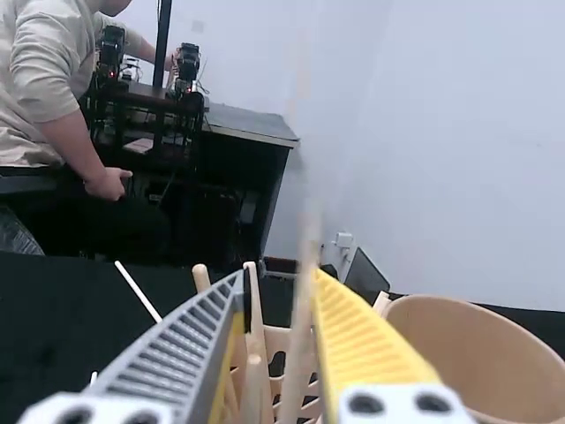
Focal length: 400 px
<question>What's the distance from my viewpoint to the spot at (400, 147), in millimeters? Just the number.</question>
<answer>1304</answer>
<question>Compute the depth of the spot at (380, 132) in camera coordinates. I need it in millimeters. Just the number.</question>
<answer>1434</answer>
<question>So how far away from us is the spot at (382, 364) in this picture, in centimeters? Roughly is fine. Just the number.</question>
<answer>9</answer>
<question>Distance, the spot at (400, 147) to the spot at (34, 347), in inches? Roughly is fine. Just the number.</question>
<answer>47</answer>
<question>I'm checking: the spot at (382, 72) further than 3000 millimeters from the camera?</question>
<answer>no</answer>
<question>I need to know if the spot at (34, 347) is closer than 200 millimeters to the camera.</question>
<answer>no</answer>
